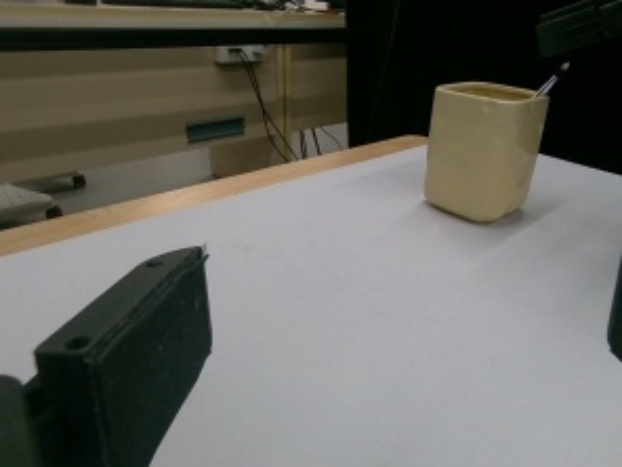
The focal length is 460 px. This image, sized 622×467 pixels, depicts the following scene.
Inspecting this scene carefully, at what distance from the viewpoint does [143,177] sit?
7.129ft

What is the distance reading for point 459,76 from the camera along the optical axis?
4.011 ft

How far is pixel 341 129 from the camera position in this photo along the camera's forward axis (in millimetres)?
2029

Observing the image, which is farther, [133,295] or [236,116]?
[236,116]

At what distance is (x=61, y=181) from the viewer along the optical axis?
6.725 ft

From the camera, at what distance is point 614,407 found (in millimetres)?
210

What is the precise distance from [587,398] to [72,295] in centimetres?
30.7

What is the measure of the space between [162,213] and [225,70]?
1.198 metres

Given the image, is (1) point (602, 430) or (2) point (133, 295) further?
(1) point (602, 430)

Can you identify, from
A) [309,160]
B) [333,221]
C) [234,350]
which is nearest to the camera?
[234,350]

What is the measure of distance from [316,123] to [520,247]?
1.499 m

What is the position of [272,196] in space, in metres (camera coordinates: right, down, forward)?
(-0.036, -0.036, 0.453)

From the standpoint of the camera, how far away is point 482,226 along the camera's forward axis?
393mm

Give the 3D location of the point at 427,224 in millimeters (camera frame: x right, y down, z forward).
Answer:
(104, -8, 398)

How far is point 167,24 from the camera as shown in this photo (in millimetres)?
1209

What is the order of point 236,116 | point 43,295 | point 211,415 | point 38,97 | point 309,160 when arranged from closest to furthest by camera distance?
point 211,415 < point 43,295 < point 309,160 < point 38,97 < point 236,116

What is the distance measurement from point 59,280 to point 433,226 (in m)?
0.286

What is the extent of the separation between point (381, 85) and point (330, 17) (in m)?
0.267

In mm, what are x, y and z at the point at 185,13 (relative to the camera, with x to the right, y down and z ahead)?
(-330, -587, 1265)

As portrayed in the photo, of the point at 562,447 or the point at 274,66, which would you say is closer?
the point at 562,447

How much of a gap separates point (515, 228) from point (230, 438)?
30.2 cm

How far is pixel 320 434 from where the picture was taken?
0.205 metres

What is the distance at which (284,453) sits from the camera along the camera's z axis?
0.646 feet
